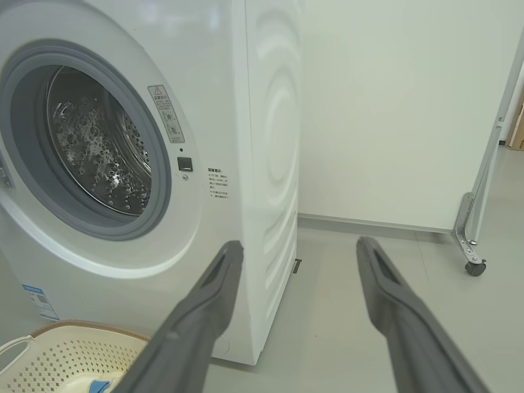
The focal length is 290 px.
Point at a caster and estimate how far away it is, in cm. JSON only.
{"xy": [474, 269], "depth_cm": 96.8}
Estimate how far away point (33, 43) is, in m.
0.404
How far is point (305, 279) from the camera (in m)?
0.938
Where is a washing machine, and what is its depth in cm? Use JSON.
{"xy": [183, 124], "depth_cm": 42.0}
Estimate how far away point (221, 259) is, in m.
0.102
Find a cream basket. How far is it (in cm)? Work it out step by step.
Pixel: (76, 350)
Edges: (47, 326), (80, 391)
Size in pixels = √((80 - 47)² + (391 - 326)²) = 73 px
Physical size ≈ 14.8 cm
Distance = focal length × physical size / size in pixels = 290 × 14.8 / 73 = 58.8 cm
